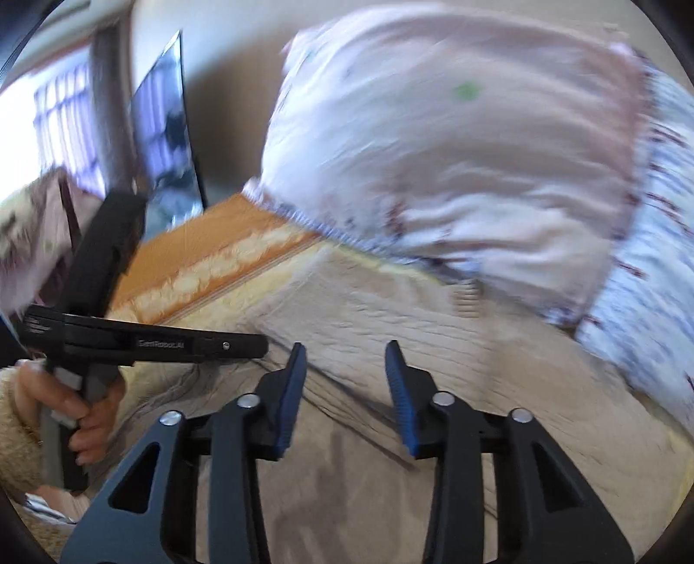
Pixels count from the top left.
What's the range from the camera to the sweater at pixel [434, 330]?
Approx. 8.9 in.

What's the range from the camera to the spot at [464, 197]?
Approx. 9.1 in.

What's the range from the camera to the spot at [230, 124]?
Approx. 24.7 in.

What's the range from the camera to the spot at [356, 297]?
Approx. 10.1 in.

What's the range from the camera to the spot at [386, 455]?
Approx. 5.7 in.

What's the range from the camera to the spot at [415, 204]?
Approx. 10.2 in.

